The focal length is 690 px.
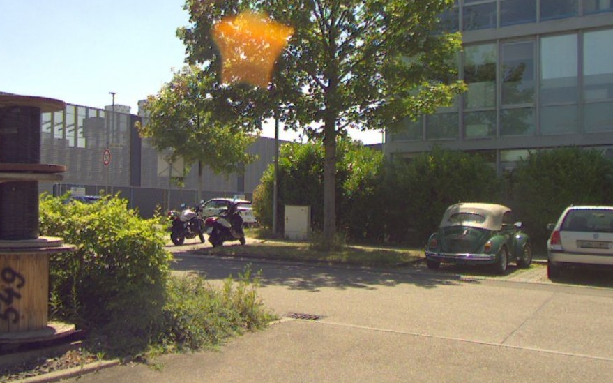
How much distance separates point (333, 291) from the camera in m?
11.4

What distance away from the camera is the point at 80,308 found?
721 cm

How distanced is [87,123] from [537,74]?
3981cm

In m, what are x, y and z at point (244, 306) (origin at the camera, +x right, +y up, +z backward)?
(-0.76, -1.34, -8.39)

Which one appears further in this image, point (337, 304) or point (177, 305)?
point (337, 304)

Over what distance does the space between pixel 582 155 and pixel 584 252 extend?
793 cm

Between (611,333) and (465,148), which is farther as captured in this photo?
(465,148)

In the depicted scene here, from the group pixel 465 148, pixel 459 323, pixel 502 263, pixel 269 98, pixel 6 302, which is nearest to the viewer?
pixel 6 302

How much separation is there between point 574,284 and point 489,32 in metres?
13.4

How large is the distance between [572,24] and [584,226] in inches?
461

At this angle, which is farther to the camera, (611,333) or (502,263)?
(502,263)

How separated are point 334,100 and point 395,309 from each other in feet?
25.7

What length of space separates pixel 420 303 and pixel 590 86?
53.6 feet

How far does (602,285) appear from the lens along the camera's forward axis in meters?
14.1

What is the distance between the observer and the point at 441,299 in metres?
11.3

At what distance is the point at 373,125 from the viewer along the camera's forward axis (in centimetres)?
2078

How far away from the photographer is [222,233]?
63.7 ft

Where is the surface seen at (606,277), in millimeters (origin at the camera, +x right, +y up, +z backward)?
(5797, -1656, -15477)

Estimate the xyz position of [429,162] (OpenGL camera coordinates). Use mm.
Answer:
(3556, 842, -22213)

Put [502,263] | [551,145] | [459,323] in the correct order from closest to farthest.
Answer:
[459,323]
[502,263]
[551,145]

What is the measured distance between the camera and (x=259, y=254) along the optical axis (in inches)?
659

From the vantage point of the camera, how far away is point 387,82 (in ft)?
69.2

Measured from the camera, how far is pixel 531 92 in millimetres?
25261
